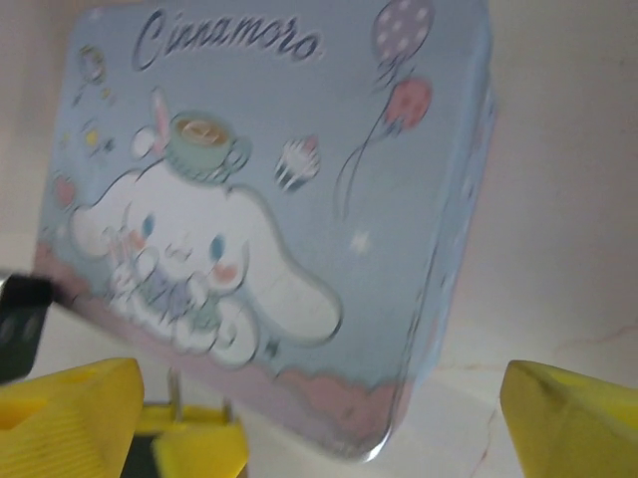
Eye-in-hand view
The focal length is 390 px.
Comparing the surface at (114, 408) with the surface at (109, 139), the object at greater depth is the surface at (109, 139).
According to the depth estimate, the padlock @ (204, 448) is 14.3 cm from the camera.
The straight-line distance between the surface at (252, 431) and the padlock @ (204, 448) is 7.6 cm.
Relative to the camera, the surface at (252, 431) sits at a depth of 21.4 cm.
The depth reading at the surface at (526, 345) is 15.2 cm.
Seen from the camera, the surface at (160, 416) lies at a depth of 14.7 cm.
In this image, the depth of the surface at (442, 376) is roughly 16.7 cm.
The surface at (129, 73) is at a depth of 15.0 cm.
